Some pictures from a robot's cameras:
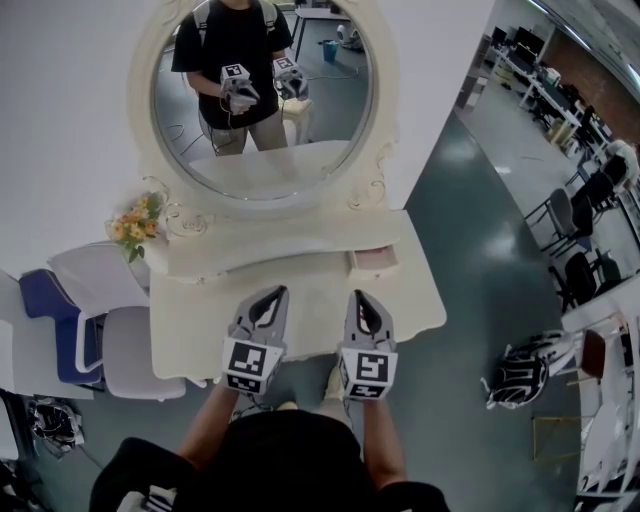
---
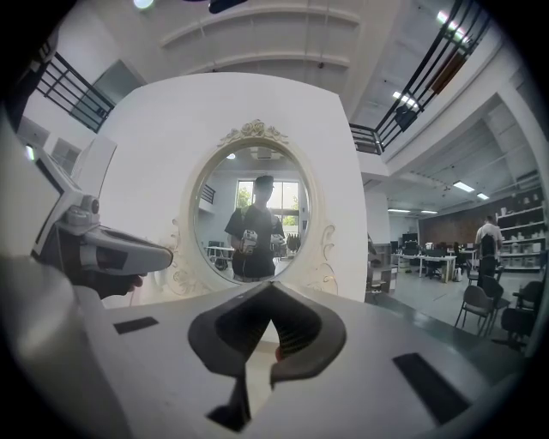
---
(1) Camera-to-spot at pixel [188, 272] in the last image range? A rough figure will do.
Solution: Roughly 415 millimetres
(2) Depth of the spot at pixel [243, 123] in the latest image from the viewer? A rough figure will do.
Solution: Roughly 494 millimetres
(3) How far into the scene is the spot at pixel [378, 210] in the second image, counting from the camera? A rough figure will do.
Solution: Roughly 3022 millimetres
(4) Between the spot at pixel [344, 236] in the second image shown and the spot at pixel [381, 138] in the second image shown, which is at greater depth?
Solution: The spot at pixel [381, 138] in the second image shown
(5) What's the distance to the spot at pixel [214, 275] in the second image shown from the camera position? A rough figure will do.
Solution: Roughly 420 millimetres
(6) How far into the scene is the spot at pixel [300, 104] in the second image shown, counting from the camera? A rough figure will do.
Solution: Roughly 533 millimetres
